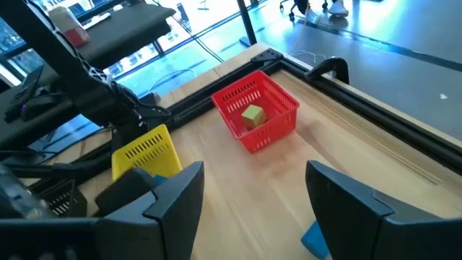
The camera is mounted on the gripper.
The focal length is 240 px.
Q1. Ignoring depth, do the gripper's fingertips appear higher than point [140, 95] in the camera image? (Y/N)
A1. N

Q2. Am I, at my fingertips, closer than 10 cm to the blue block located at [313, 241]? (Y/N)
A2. N

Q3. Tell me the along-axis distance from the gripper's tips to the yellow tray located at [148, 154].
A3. 32.3 cm

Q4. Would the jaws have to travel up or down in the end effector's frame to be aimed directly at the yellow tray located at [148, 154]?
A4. Down

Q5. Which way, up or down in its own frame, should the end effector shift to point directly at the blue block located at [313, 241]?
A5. Down

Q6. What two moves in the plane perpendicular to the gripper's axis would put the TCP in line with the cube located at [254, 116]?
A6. 2.2 cm to the right / 7.0 cm down

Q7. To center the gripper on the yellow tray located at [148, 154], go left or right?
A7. Left

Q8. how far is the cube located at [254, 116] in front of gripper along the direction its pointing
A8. 30.7 cm

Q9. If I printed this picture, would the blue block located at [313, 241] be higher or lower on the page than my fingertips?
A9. Lower

